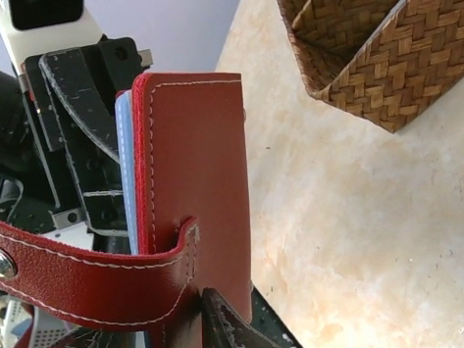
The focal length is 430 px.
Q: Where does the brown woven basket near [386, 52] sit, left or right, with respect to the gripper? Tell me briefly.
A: From what I can see, right.
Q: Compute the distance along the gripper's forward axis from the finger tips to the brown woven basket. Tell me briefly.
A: About 17.3 cm along the axis.
